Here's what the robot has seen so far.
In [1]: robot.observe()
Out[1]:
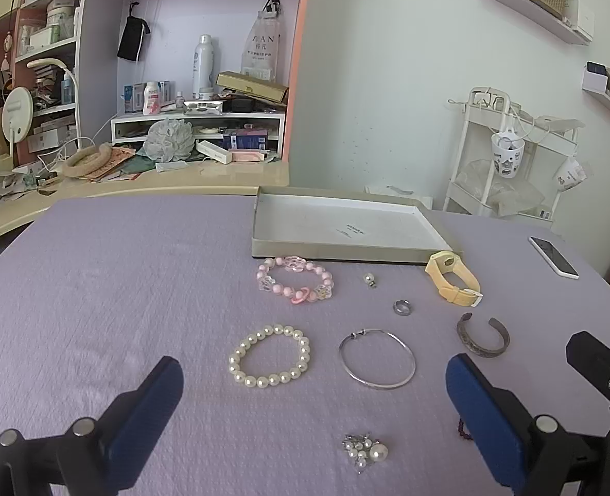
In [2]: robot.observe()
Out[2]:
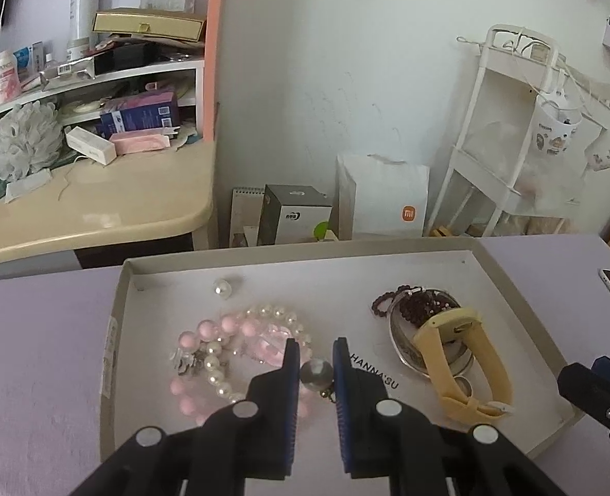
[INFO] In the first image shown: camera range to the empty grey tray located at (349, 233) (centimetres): 47.4
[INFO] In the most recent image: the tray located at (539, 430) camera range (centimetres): 14.7
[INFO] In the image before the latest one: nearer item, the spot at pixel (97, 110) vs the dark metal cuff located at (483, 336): dark metal cuff located at (483, 336)
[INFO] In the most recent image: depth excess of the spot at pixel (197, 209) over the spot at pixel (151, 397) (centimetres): 15.6
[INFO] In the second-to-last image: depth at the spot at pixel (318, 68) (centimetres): 89.0
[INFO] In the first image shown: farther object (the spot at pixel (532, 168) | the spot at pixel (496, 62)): spot at pixel (532, 168)
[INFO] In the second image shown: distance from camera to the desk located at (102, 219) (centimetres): 28.0
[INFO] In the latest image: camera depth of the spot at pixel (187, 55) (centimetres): 39.1
